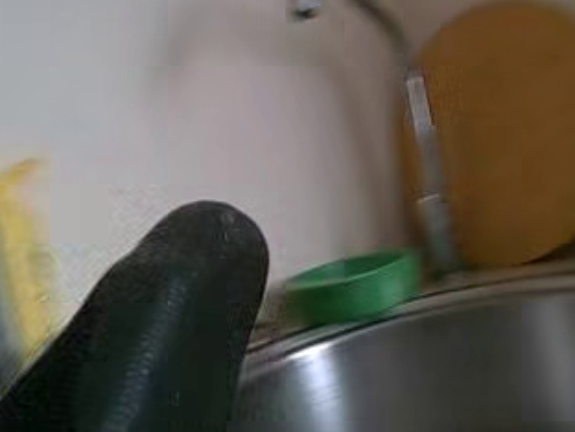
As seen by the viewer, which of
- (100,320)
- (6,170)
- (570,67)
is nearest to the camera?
(100,320)

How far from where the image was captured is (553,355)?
2.009 feet

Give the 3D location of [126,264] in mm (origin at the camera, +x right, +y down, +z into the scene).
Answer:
(-17, 5, 84)

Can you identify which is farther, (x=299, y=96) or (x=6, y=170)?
(x=299, y=96)

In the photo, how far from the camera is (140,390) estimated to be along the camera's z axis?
6.6 centimetres

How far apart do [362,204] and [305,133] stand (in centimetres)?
10.2

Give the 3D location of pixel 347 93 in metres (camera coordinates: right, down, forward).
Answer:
(0.066, -0.136, 0.829)

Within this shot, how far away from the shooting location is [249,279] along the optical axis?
0.332ft

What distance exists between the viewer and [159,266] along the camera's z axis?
81mm

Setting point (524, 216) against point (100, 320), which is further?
point (524, 216)

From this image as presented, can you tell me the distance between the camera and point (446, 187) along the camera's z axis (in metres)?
0.801

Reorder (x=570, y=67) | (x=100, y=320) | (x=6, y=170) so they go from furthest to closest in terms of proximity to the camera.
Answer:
(x=570, y=67)
(x=6, y=170)
(x=100, y=320)

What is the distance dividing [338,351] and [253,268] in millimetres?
537

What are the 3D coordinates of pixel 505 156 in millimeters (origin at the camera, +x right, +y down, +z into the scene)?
(225, -61, 755)

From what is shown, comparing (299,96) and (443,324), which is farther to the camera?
(299,96)

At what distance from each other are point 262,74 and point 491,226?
28.3cm

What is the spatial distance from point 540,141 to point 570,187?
0.182 ft

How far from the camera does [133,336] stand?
0.070m

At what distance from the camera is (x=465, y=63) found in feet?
2.549

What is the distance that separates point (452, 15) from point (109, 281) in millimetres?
797

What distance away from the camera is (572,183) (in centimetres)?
71.4

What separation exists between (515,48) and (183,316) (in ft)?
2.410

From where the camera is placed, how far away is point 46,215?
59.6 centimetres
